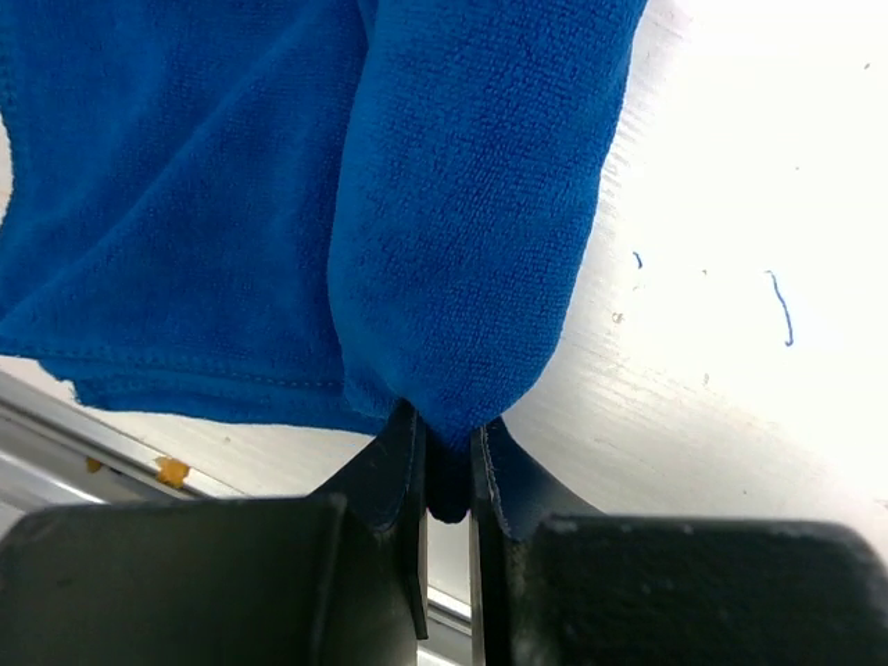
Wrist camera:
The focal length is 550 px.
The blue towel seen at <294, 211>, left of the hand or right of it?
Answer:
It's left for the blue towel seen at <294, 211>.
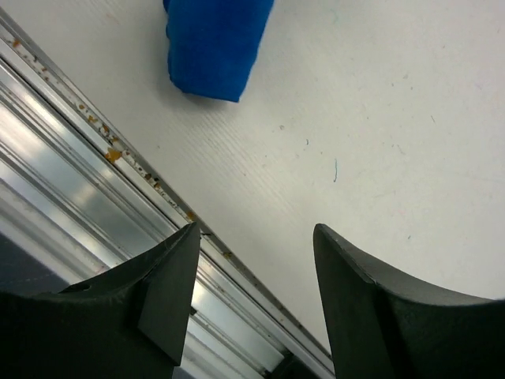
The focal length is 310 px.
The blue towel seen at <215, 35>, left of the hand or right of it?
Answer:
It's left for the blue towel seen at <215, 35>.
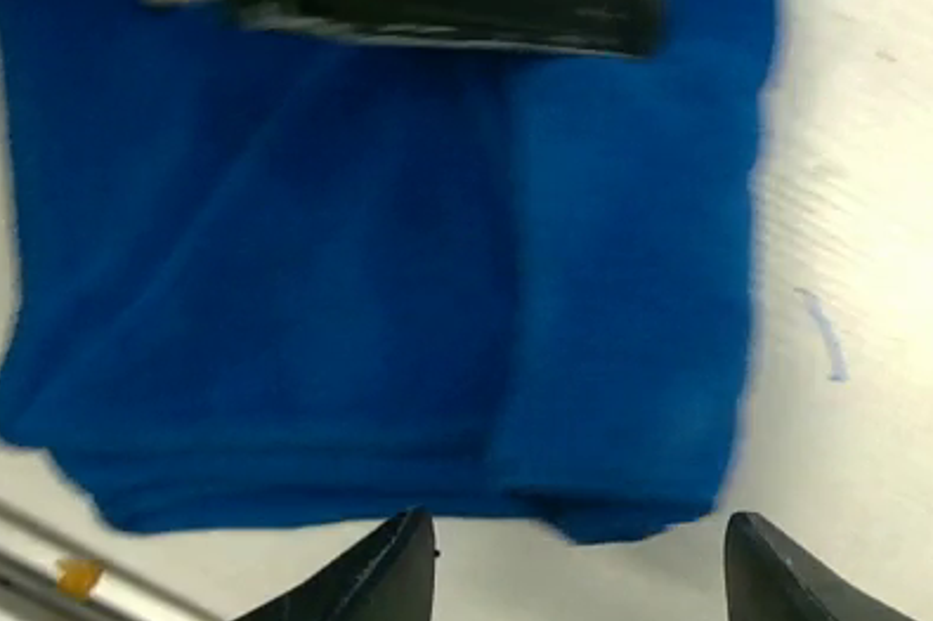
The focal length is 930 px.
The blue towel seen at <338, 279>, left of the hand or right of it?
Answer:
It's left for the blue towel seen at <338, 279>.
